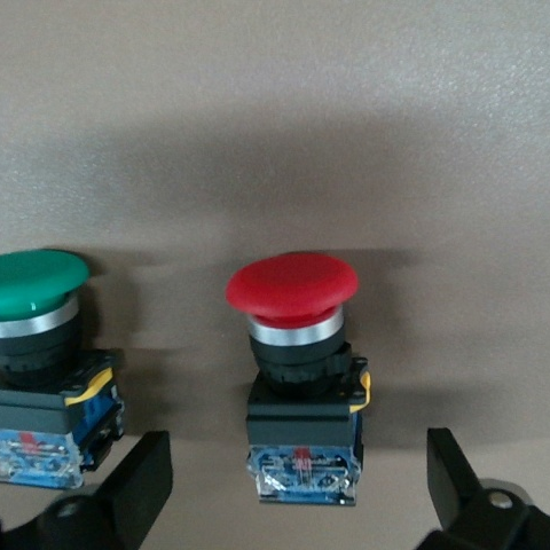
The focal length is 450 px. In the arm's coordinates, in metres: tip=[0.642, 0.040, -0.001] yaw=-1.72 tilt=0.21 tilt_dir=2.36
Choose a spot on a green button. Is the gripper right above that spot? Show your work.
Green button: at (18, 285)
Spot straight below the gripper: (298, 438)
Gap right in the image ≈ -0.081 m
Gap up in the image ≈ 0.064 m
Image right, in the arm's axes = (cos(yaw), sin(yaw)) = (cos(-1.72), sin(-1.72)) = (-0.149, -0.989)
Image up, in the arm's axes = (-sin(yaw), cos(yaw)) = (0.989, -0.149)
Move = gap right × image right + gap up × image up = -0.081 × (-0.149, -0.989) + 0.064 × (0.989, -0.149) = (0.075, 0.071) m
Target = tip + move = (0.642, 0.040) + (0.075, 0.071) = (0.717, 0.111) m
Length of the move = √(0.075² + 0.071²) = 0.103 m
Lined up (within 0.02 m)? 0.103 ≥ 0.02, so no
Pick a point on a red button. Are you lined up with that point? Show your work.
Red button: at (291, 291)
Spot straight below the gripper: (298, 438)
Gap right in the image ≈ 0.003 m
Gap up in the image ≈ 0.064 m
Image right, in the arm's axes = (cos(yaw), sin(yaw)) = (cos(-1.72), sin(-1.72)) = (-0.149, -0.989)
Image up, in the arm's axes = (-sin(yaw), cos(yaw)) = (0.989, -0.149)
Move = gap right × image right + gap up × image up = 0.003 × (-0.149, -0.989) + 0.064 × (0.989, -0.149) = (0.063, -0.013) m
Target = tip + move = (0.642, 0.040) + (0.063, -0.013) = (0.705, 0.027) m
Length of the move = √(0.063² + (-0.013)²) = 0.064 m
Lined up (within 0.02 m)? 0.064 ≥ 0.02, so no
